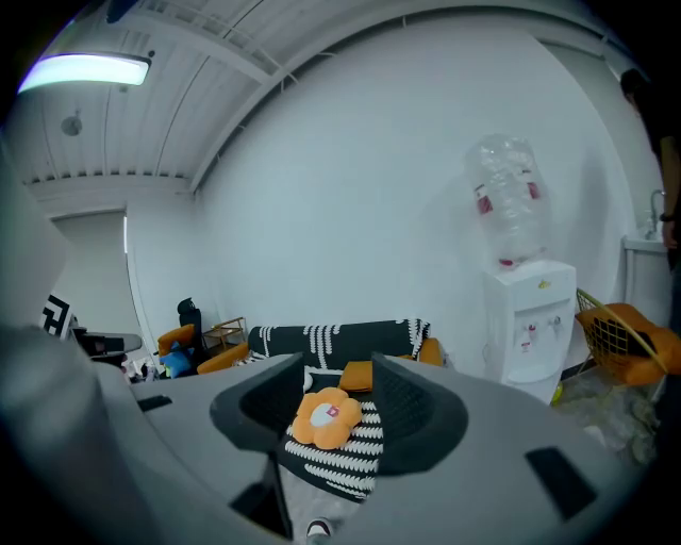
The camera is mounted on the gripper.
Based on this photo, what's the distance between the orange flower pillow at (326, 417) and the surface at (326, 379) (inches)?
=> 13.7 inches
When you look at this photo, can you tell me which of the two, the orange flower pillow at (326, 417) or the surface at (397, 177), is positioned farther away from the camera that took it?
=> the surface at (397, 177)
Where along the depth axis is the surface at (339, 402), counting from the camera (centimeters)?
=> 58.8 centimeters
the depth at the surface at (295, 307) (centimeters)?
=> 117.6 centimeters
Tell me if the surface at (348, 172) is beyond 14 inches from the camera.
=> yes
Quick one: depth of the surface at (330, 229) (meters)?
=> 0.927 meters
